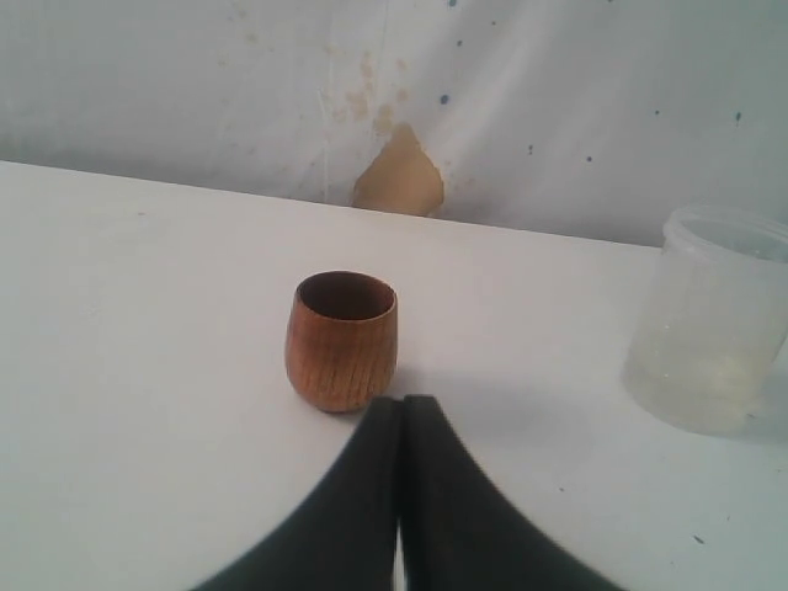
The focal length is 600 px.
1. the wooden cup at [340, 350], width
6.6 cm
